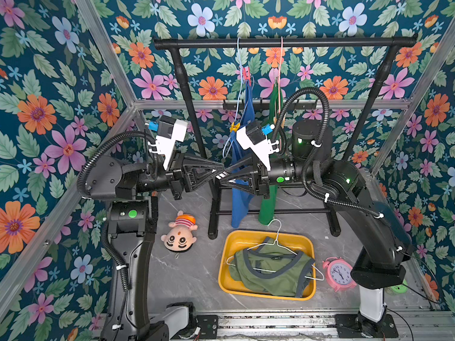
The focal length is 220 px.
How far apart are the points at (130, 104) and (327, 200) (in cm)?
93.3
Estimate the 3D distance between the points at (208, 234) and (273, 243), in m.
0.294
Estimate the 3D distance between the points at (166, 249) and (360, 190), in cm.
77.5
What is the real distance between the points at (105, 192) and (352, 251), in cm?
90.5
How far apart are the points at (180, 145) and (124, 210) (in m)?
0.787
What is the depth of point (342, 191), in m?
0.395
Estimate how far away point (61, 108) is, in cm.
63.2
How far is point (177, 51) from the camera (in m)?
0.568
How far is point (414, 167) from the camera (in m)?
0.961
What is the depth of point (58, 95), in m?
0.626
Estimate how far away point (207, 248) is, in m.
0.944
